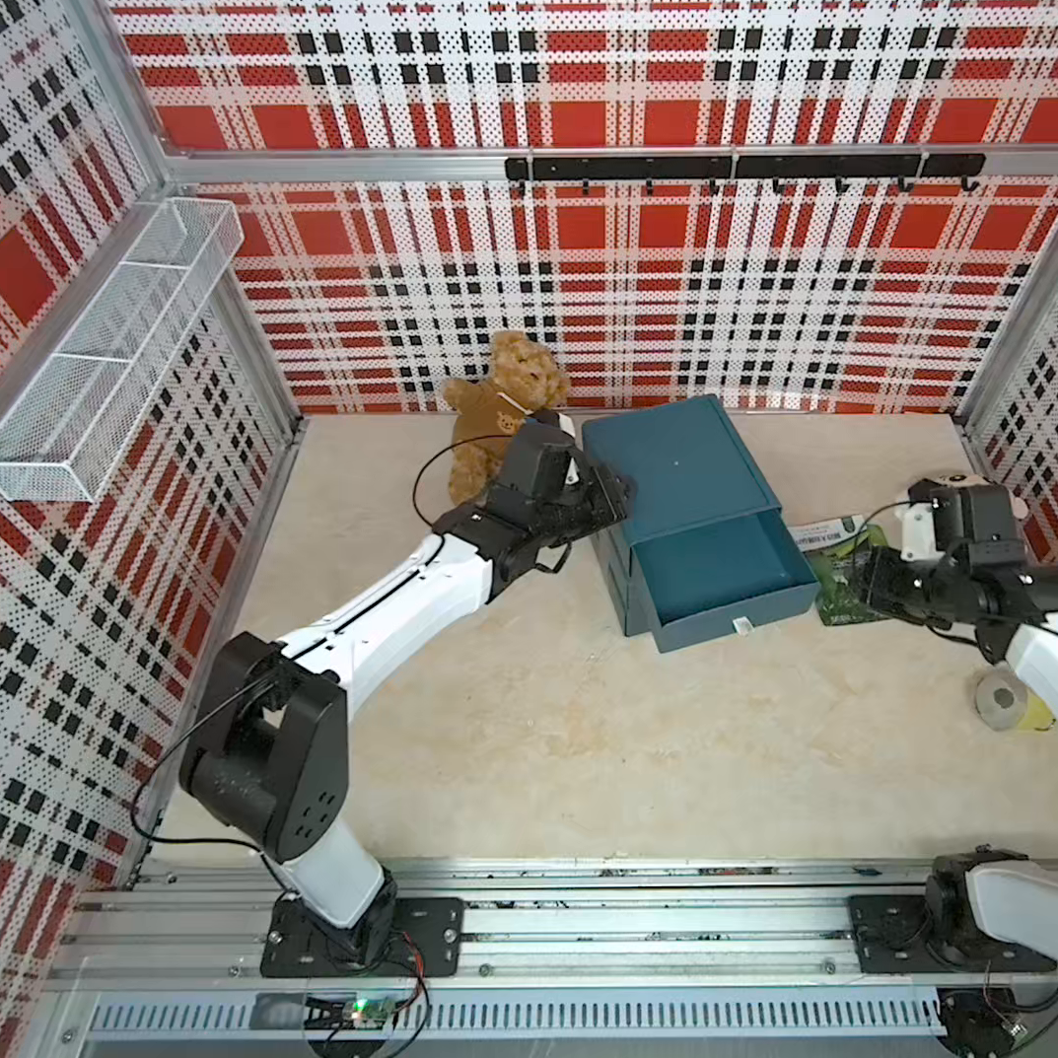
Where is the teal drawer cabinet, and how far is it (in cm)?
(705, 540), 81.1 cm
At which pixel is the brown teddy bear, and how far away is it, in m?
(525, 377), 1.117 m
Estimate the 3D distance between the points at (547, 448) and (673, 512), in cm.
22.6
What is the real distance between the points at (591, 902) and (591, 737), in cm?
17.9
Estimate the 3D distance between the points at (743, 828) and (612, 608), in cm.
31.9
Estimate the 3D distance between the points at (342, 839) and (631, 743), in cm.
39.5
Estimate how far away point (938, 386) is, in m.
1.241
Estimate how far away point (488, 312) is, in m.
1.133
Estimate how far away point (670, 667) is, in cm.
94.8
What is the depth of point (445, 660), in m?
0.962
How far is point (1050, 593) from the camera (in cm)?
55.5
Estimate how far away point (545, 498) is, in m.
0.685
